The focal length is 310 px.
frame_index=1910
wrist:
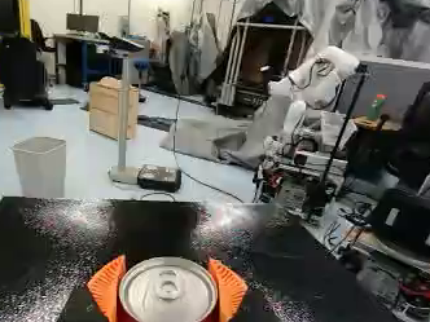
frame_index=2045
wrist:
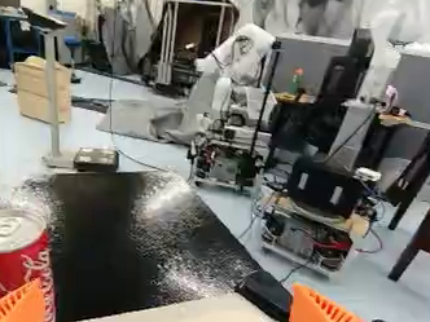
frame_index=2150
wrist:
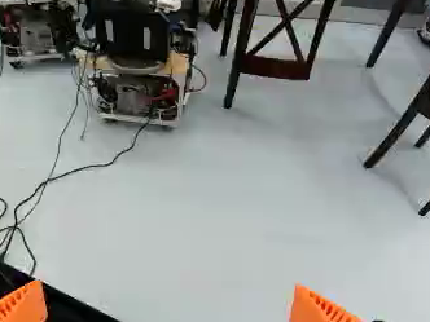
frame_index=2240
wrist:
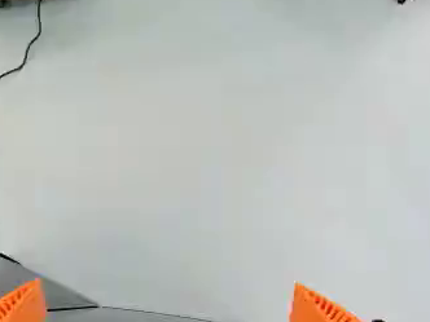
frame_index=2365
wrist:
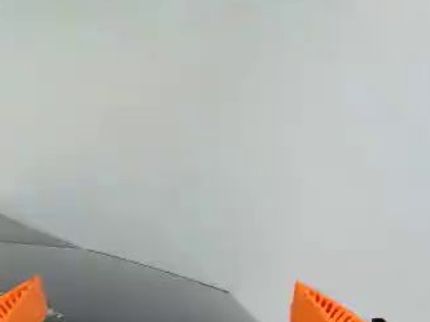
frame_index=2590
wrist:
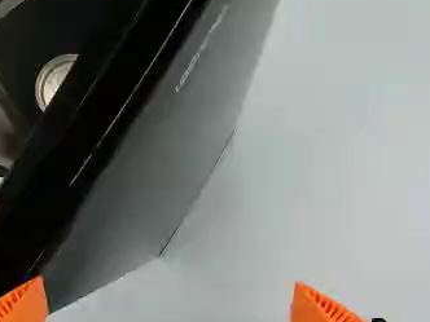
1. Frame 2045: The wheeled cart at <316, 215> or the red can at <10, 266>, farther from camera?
wheeled cart
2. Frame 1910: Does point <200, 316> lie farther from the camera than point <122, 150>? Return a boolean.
False
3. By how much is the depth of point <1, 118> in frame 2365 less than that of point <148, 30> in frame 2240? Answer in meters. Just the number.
0.31
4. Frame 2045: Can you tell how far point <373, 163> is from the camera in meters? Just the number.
2.84
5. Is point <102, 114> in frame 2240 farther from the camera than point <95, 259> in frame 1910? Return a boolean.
True
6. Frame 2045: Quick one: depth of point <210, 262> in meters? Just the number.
0.37
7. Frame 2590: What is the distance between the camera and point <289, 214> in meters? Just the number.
0.95
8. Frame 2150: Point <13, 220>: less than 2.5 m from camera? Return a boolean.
True
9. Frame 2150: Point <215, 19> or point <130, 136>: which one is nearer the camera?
point <130, 136>
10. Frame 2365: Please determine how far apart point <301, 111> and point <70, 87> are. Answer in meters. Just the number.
0.77
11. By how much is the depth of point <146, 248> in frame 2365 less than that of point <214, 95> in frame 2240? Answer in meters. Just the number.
0.32
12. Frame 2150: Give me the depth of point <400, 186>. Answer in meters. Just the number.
1.68
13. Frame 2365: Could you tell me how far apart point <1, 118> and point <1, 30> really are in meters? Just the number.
0.34
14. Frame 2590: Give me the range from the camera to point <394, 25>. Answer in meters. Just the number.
1.12
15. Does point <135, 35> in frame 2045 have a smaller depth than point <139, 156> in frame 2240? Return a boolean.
False
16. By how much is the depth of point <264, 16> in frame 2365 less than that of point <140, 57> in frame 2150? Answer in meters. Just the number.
0.28
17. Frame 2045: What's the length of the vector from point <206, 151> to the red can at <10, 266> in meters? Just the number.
2.27
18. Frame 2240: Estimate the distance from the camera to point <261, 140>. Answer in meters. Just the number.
1.15
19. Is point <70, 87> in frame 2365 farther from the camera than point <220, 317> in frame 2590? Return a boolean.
True
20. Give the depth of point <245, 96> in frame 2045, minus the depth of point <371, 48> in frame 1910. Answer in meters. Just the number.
-0.81
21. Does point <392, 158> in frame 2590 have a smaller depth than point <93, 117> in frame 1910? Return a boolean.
True
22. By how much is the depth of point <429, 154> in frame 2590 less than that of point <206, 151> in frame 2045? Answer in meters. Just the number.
1.47
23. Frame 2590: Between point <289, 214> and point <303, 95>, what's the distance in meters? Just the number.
0.37
